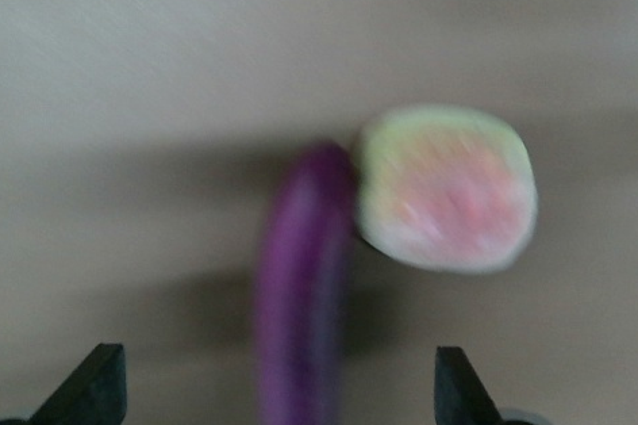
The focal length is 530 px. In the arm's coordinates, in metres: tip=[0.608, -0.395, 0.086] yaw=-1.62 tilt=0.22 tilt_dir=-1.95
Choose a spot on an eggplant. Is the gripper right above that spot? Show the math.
Eggplant: at (300, 302)
Going straight down, the gripper lands at: (259, 280)
Error right in the picture ≈ 0.015 m
Error up in the picture ≈ -0.006 m
Picture right, in the arm's axes = (cos(yaw), sin(yaw)) = (cos(-1.62), sin(-1.62)) = (-0.049, -0.999)
Picture up, in the arm's axes = (-sin(yaw), cos(yaw)) = (0.999, -0.049)
Move = error right × picture right + error up × picture up = 0.015 × (-0.049, -0.999) + (-0.006) × (0.999, -0.049) = (-0.007, -0.015) m
Target = tip + move = (0.608, -0.395) + (-0.007, -0.015) = (0.601, -0.410) m
Distance to move = √((-0.007)² + (-0.015)²) = 0.017 m
Lined up (within 0.02 m)? 0.017 < 0.02, so yes
